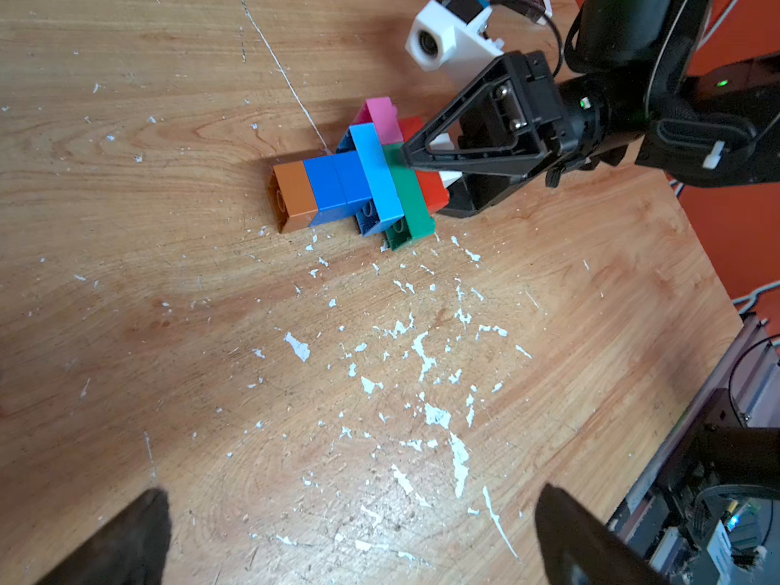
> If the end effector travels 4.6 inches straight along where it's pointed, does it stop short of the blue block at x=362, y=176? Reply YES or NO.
YES
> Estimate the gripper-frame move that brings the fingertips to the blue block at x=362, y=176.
right 0.4 inches, up 1.7 inches, forward 7.7 inches
